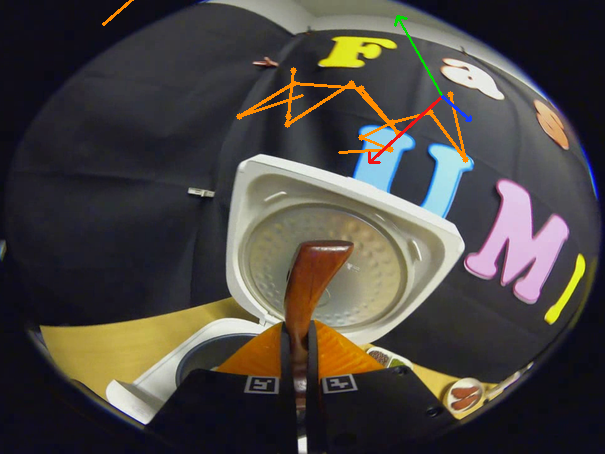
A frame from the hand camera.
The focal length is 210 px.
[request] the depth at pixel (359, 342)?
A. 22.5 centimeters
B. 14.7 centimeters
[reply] A
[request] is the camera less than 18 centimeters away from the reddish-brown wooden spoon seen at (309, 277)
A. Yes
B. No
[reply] A
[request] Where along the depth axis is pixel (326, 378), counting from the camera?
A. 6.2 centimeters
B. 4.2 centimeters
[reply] A
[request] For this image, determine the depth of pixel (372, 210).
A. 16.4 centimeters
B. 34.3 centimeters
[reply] A
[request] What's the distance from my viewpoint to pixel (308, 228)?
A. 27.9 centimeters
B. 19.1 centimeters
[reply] B
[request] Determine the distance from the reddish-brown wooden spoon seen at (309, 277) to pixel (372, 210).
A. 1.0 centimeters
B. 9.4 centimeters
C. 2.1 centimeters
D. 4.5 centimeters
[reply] B
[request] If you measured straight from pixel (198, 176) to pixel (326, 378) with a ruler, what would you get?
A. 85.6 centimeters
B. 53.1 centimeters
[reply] A
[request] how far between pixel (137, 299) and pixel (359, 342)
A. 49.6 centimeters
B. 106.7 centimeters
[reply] B
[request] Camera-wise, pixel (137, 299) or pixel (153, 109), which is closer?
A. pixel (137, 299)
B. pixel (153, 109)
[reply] B
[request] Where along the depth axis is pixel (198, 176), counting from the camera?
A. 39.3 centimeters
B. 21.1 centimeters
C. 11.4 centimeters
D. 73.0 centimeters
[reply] D
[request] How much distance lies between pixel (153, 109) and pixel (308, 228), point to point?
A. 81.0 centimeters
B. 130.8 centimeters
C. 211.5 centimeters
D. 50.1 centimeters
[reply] A
